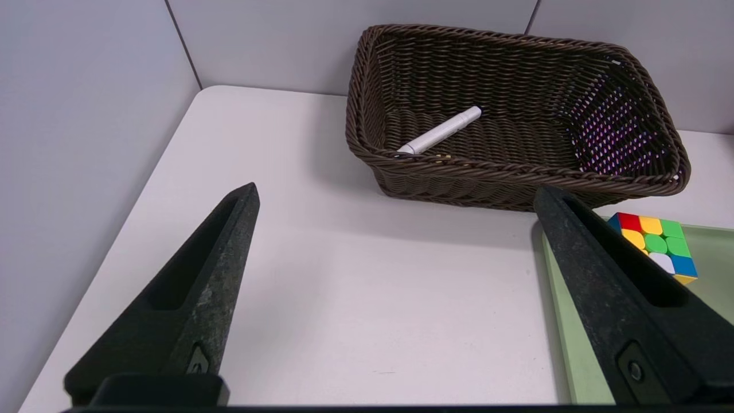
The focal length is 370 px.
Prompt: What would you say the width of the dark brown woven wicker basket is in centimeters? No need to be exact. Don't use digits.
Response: Nineteen centimetres

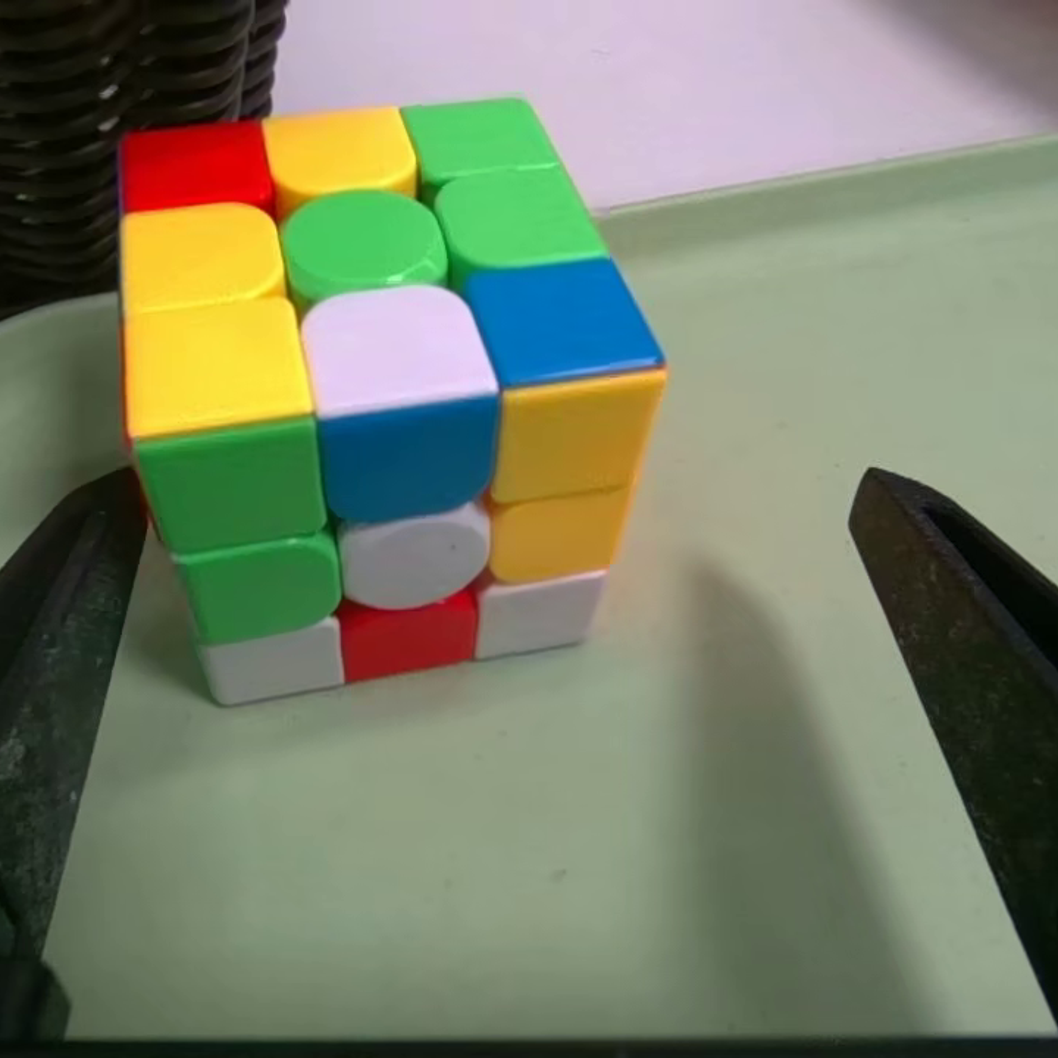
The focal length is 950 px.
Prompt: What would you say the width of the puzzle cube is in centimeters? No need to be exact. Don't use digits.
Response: Six centimetres

